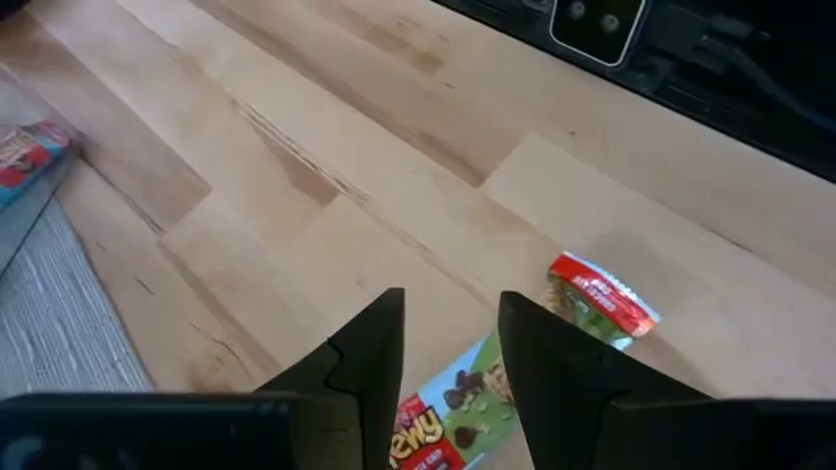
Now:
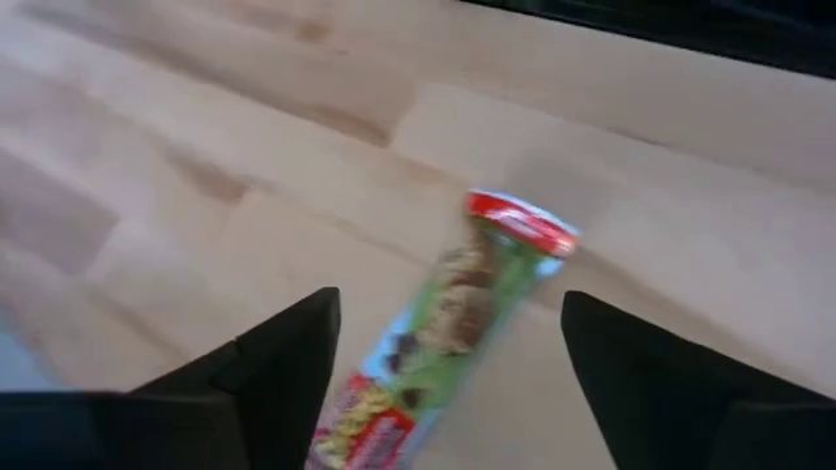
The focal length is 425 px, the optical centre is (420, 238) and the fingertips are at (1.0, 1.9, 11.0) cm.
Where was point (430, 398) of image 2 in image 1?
[480, 441]
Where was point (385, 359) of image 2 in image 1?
[444, 392]
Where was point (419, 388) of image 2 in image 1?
[474, 428]
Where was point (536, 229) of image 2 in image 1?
[618, 305]
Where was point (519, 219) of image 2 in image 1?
[604, 293]
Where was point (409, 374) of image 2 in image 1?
[466, 412]
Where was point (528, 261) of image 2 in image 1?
[602, 332]
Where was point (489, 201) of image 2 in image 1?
[578, 267]
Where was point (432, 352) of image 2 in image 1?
[493, 397]
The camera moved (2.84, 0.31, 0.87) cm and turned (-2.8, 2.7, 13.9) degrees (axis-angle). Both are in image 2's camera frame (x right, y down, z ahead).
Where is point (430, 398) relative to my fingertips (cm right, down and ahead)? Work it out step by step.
In image 1: (480, 441)
Lens distortion: small
Corrected for the turn = (480, 441) rotated by (2.8, -2.7, -13.9) degrees = (502, 398)
Disparity in x = 502 - 430 = 72 px
Pixels from centre = 502 - 420 = 82 px
Depth = (focal length * move right - pixels from centre * move ahead) / disparity = (425 * 2.84 - 82 * 0.87) / 72 = (1207 - 71.34) / 72 = 1135.66 / 72 = 15.8 cm
Right of the camera = (x - centre x) * depth / focal length = (430 - 420) * 15.8 / 425 = 0.4 cm
Down from the camera = (y - centre y) * depth / focal length = (398 - 238) * 15.8 / 425 = 5.9 cm
From the fingertips = (right, down, depth) - fingertips = (0.4, 5.9, 15.8) - (1.0, 1.9, 11.0) = (-0.6, 4.0, 4.8) cm
Would closing now pinch that exact spot? no
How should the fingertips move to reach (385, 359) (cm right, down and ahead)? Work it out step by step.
In image 1: (444, 392)
Lens distortion: small
Corrected for the turn = (444, 392) rotated by (2.8, -2.7, -13.9) degrees = (457, 361)
Disparity in x = 457 - 385 = 72 px
Pixels from centre = 457 - 420 = 37 px
Depth = (focal length * move right - pixels from centre * move ahead) / disparity = (425 * 2.84 - 37 * 0.87) / 72 = (1207 - 32.19) / 72 = 1174.81 / 72 = 16.3 cm
Right of the camera = (x - centre x) * depth / focal length = (385 - 420) * 16.3 / 425 = -1.3 cm
Down from the camera = (y - centre y) * depth / focal length = (359 - 238) * 16.3 / 425 = 4.6 cm
From the fingertips = (right, down, depth) - fingertips = (-1.3, 4.6, 16.3) - (1.0, 1.9, 11.0) = (-2.3, 2.7, 5.3) cm
Would closing now pinch that exact spot? no
